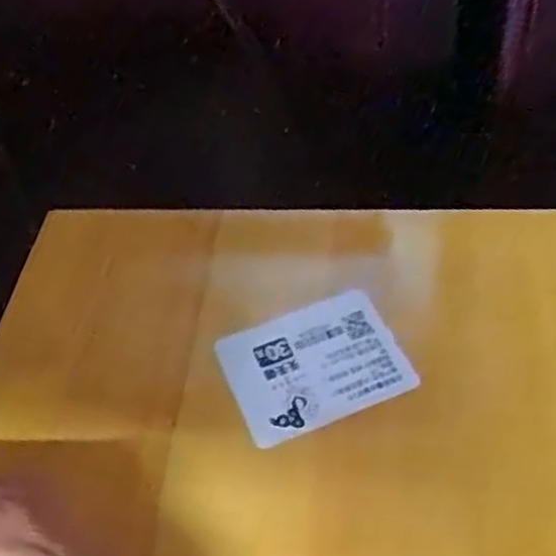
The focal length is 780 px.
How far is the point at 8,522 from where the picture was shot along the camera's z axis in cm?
16.4

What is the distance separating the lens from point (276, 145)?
46.0 centimetres

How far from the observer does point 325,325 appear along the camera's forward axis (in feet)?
0.926

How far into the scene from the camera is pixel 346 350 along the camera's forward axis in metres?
0.272

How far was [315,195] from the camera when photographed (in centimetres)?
46.7

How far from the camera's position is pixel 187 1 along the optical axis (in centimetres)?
40.9

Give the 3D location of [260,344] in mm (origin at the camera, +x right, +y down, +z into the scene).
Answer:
(-6, 24, 278)

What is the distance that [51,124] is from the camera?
1.516ft

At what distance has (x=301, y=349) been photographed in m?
0.275

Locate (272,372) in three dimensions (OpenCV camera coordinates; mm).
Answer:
(-1, 33, 269)

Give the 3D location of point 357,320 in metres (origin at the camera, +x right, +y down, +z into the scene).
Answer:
(0.029, 0.016, 0.283)

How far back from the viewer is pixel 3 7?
1.367ft
